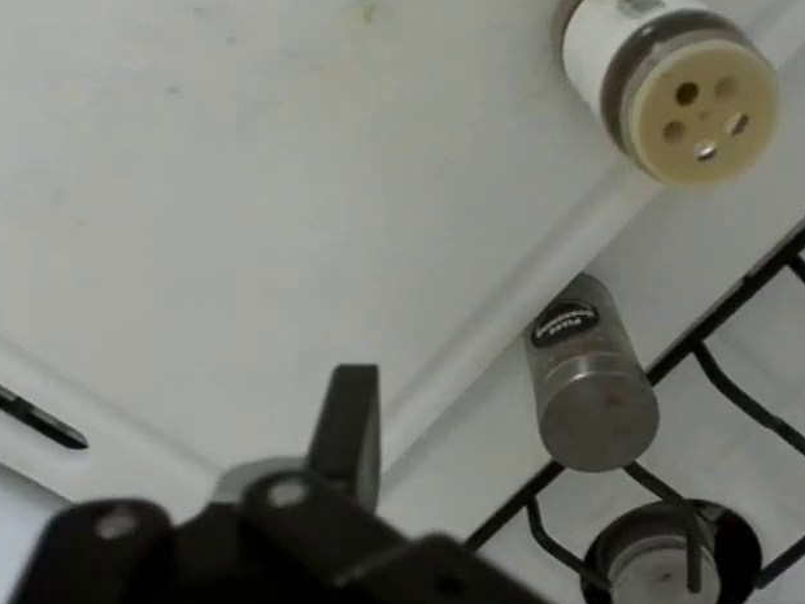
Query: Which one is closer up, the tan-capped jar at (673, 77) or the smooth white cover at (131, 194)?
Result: The tan-capped jar
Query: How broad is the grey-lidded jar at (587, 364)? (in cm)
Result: About 4.0 centimetres
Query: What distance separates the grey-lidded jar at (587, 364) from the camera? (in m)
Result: About 0.352 metres
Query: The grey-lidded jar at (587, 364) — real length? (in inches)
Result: About 2.9 inches
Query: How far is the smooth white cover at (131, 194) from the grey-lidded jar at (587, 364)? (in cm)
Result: About 18.2 centimetres
